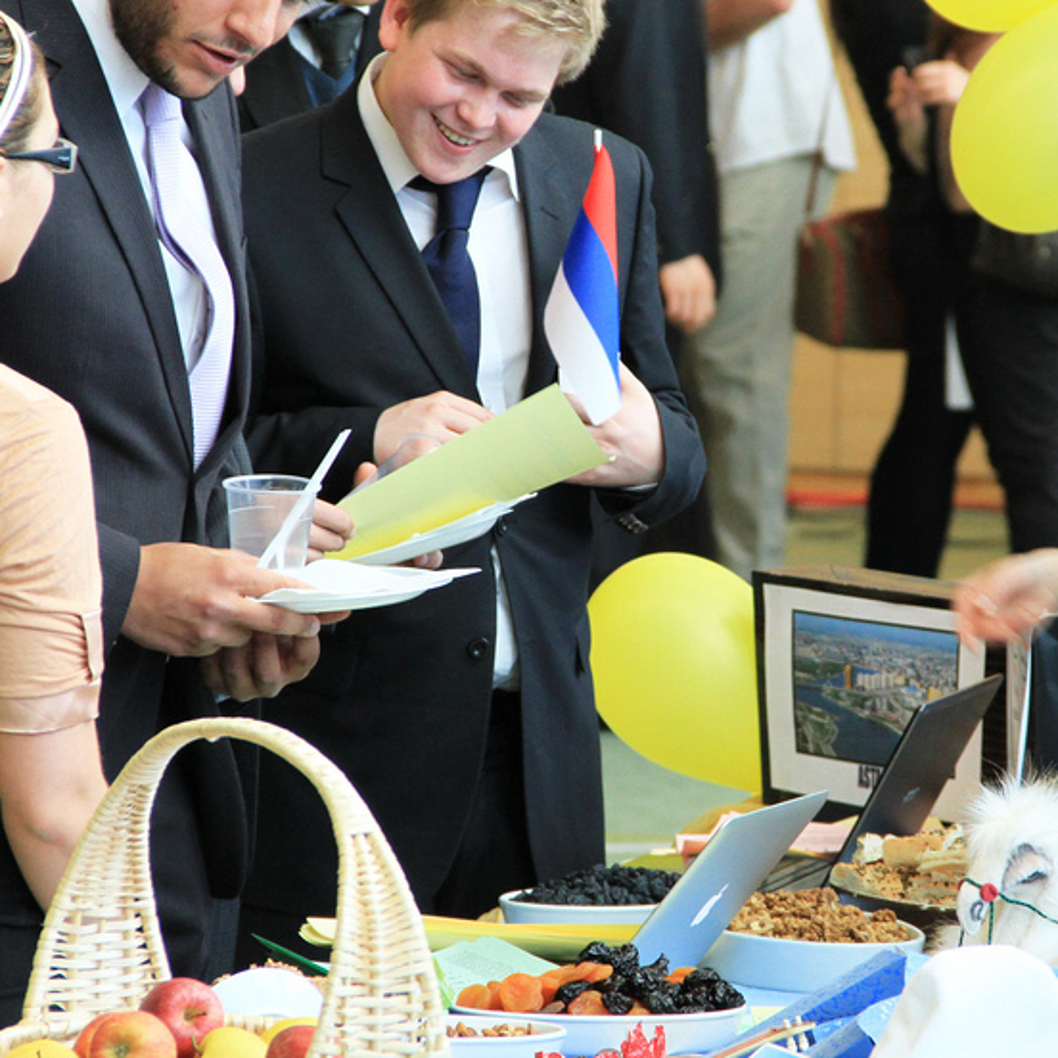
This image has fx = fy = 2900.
the camera and the framed photograph less than 2 metres apart? True or false?
Answer:
false
the camera and the white ceramic bowl seen at (x=616, y=1030) less than 3 metres apart? True or false?
Answer:
true
the camera and the yellow balloon seen at (x=1045, y=117) less than 6 metres apart? True or false?
Answer:
true
